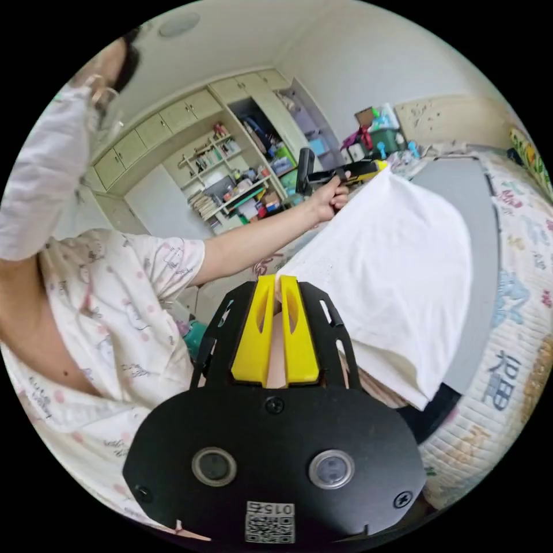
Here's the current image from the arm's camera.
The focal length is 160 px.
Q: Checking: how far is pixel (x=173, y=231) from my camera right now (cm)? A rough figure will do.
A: 315 centimetres
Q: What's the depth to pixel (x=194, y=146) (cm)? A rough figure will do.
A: 259 centimetres
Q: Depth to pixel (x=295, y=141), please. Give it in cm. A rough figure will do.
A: 256 centimetres
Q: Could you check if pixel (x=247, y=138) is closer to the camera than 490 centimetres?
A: Yes
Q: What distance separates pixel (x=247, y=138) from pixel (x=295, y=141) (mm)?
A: 958 millimetres
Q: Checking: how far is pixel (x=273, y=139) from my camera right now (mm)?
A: 2597 millimetres
